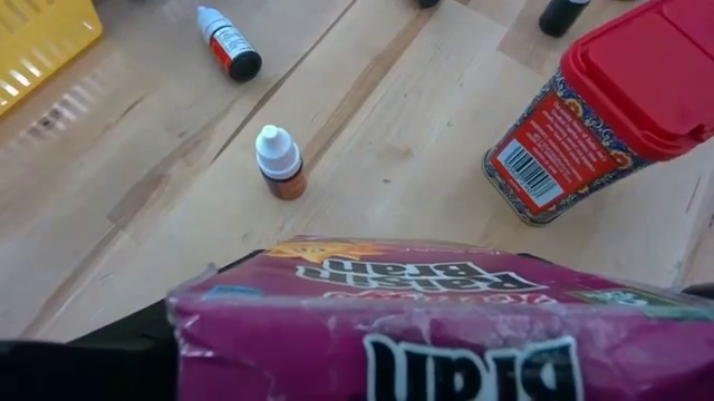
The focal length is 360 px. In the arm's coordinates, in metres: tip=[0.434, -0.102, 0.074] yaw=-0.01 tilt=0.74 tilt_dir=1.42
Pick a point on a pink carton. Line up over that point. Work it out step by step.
Pink carton: at (343, 319)
Where the gripper would land: (365, 294)
Error right in the image ~ -0.020 m
Error up in the image ~ -0.019 m
Image right, in the arm's axes = (cos(yaw), sin(yaw)) = (cos(-0.01), sin(-0.01)) = (1.000, -0.010)
Image up, in the arm's axes = (-sin(yaw), cos(yaw)) = (0.010, 1.000)
Move = error right * image right + error up * image up = -0.020 * (1.000, -0.010) + (-0.019) * (0.010, 1.000) = (-0.020, -0.019) m
New position = tip + move = (0.434, -0.102) + (-0.020, -0.019) = (0.414, -0.121) m
Length of the move = sqrt((-0.020)**2 + (-0.019)**2) = 0.028 m
Already lined up (within 0.02 m)? 0.028 >= 0.02, so no
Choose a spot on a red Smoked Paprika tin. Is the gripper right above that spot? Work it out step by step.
Red Smoked Paprika tin: at (618, 115)
Where the gripper would land: (365, 294)
Error right in the image ~ 0.065 m
Error up in the image ~ 0.043 m
Image right, in the arm's axes = (cos(yaw), sin(yaw)) = (cos(-0.01), sin(-0.01)) = (1.000, -0.010)
Image up, in the arm's axes = (-sin(yaw), cos(yaw)) = (0.010, 1.000)
Move = error right * image right + error up * image up = 0.065 * (1.000, -0.010) + 0.043 * (0.010, 1.000) = (0.065, 0.042) m
New position = tip + move = (0.434, -0.102) + (0.065, 0.042) = (0.499, -0.060) m
Length of the move = sqrt(0.065**2 + 0.042**2) = 0.077 m
Lined up (within 0.02 m)? 0.077 >= 0.02, so no
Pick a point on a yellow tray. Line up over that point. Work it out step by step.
Yellow tray: at (50, 28)
Where the gripper would land: (365, 294)
Error right in the image ~ -0.156 m
Error up in the image ~ 0.119 m
Image right, in the arm's axes = (cos(yaw), sin(yaw)) = (cos(-0.01), sin(-0.01)) = (1.000, -0.010)
Image up, in the arm's axes = (-sin(yaw), cos(yaw)) = (0.010, 1.000)
Move = error right * image right + error up * image up = -0.156 * (1.000, -0.010) + 0.119 * (0.010, 1.000) = (-0.155, 0.121) m
New position = tip + move = (0.434, -0.102) + (-0.155, 0.121) = (0.279, 0.019) m
Length of the move = sqrt((-0.155)**2 + 0.121**2) = 0.197 m
Already lined up (within 0.02 m)? 0.197 >= 0.02, so no
